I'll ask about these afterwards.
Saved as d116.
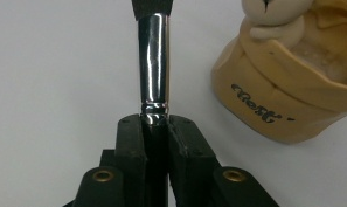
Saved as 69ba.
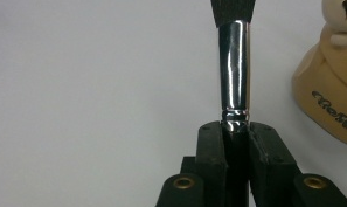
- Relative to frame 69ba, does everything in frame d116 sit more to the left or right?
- left
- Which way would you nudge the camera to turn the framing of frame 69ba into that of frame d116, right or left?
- right
